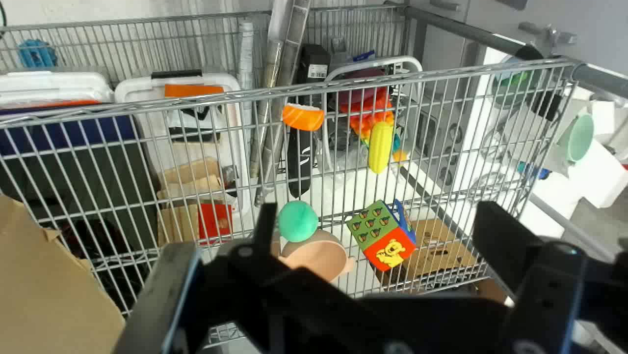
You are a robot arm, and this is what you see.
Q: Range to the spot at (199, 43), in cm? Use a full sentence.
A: The spot at (199, 43) is at a depth of 100.4 centimeters.
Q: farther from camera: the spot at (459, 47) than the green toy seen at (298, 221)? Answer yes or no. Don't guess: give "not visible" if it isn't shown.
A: yes
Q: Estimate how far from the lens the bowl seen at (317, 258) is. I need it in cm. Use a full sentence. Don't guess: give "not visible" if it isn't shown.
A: The scene depth at the bowl seen at (317, 258) is 67.3 centimeters.
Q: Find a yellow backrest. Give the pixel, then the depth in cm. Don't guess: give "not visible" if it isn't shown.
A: not visible
